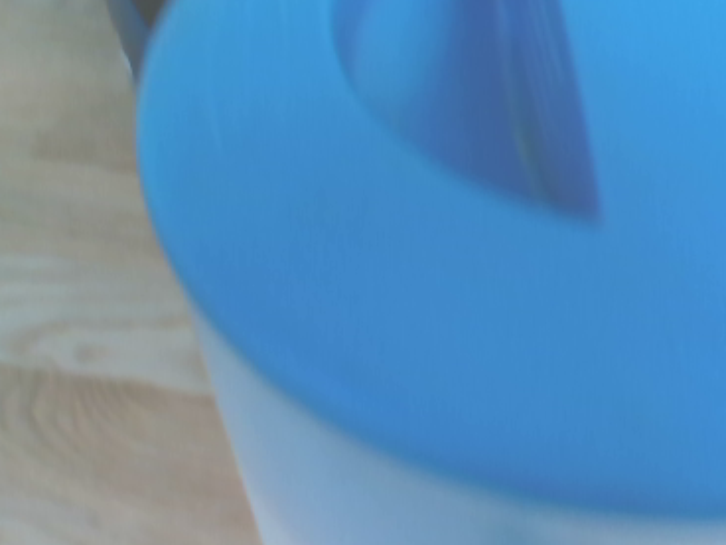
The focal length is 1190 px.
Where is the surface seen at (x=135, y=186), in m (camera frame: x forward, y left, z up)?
(0.499, 0.093, 0.035)

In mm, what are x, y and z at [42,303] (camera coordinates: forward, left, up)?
(458, 120, -12)

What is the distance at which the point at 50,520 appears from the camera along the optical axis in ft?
1.287

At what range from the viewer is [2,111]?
0.537 metres

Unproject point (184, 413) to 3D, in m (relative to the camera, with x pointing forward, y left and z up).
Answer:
(0.417, 0.062, -0.049)

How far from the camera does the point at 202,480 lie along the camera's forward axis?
0.398 m

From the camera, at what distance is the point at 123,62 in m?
0.557

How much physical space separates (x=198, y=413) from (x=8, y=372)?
73 mm

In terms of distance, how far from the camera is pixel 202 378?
0.428 m

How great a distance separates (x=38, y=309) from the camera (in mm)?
456

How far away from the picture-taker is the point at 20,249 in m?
0.477

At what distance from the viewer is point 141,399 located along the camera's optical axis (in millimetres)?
423

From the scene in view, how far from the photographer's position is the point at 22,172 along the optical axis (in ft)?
1.670
